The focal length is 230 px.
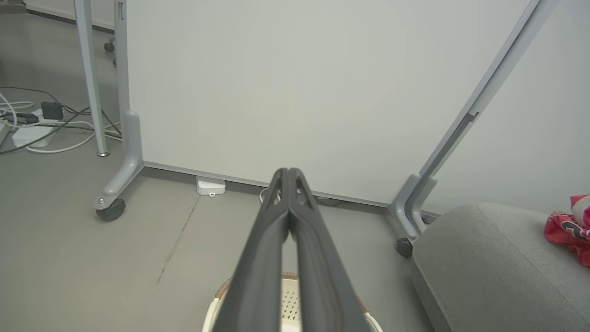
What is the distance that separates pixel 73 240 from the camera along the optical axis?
1.732 ft

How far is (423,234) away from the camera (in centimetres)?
64.8

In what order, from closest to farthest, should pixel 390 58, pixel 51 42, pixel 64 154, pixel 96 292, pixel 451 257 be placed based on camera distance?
1. pixel 96 292
2. pixel 451 257
3. pixel 390 58
4. pixel 64 154
5. pixel 51 42

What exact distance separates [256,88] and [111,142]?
687 mm

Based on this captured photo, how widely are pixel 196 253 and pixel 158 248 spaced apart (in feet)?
0.313

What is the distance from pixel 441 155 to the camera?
79.5 cm

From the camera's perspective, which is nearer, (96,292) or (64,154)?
(96,292)

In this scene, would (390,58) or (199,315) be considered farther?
(390,58)

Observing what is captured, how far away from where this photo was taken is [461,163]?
0.820 meters

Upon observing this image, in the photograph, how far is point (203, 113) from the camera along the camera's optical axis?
653mm

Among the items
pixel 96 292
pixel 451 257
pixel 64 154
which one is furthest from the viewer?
pixel 64 154

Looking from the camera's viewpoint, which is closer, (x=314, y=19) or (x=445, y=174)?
(x=314, y=19)

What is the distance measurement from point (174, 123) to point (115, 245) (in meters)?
0.356

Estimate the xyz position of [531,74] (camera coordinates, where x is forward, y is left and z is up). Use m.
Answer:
(0.651, -0.722, 0.255)

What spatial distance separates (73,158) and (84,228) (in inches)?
13.29

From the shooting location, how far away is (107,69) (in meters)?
1.502

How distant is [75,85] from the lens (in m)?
1.162

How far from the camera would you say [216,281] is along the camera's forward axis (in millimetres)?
551

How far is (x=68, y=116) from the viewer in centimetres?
89.0

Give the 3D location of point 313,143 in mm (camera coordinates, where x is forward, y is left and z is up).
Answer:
(731, -60, 49)

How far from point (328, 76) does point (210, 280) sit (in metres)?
0.613

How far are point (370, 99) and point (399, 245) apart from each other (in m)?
0.527

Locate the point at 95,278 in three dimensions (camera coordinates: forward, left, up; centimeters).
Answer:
(47.6, 44.4, -26.9)
